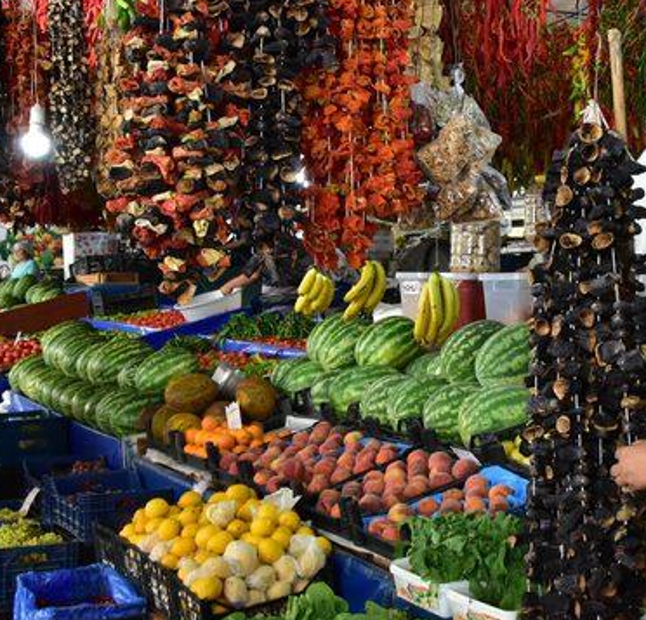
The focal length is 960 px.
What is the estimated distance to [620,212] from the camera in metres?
2.24

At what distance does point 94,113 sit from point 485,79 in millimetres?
1576

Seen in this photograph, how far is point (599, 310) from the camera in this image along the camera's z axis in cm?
220

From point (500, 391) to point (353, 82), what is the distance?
1.52 meters

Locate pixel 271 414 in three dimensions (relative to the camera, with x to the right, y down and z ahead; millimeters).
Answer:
(-263, 534, 4923)

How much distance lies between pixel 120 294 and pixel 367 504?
21.6 feet

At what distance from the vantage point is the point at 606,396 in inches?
88.0

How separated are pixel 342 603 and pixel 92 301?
6933 mm

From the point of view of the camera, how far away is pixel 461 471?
11.6 ft

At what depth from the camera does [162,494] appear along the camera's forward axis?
4461 mm

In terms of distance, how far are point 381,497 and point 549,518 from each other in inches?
50.2

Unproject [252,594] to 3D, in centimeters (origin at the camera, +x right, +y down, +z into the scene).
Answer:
(-23, 94, 317)

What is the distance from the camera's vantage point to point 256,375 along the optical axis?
209 inches

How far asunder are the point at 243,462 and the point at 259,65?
6.68 ft

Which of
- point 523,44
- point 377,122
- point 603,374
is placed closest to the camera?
point 603,374

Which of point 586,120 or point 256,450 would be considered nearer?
point 586,120

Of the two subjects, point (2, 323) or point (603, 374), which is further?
point (2, 323)

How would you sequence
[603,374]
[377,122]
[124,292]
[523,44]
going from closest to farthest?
[603,374] → [377,122] → [523,44] → [124,292]

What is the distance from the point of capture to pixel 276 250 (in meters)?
2.51

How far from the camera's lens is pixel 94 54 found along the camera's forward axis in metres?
4.04

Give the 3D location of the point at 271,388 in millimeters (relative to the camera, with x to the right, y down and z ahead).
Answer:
(-270, 411, 5046)

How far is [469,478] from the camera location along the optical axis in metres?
3.45

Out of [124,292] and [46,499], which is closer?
[46,499]
